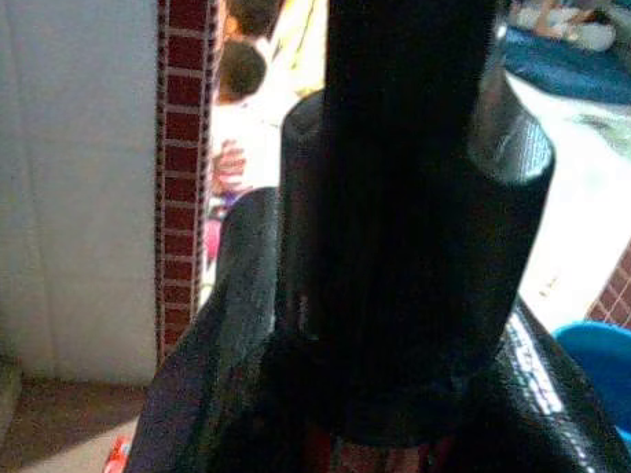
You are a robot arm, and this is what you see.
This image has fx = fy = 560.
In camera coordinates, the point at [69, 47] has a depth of 694 millimeters.
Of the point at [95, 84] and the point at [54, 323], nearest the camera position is the point at [95, 84].
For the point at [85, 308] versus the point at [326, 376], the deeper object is the point at [85, 308].
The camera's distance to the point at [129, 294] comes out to 930 millimeters.
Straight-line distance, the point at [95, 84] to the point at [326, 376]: 754 millimeters.
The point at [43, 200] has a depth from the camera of 826 millimeters.
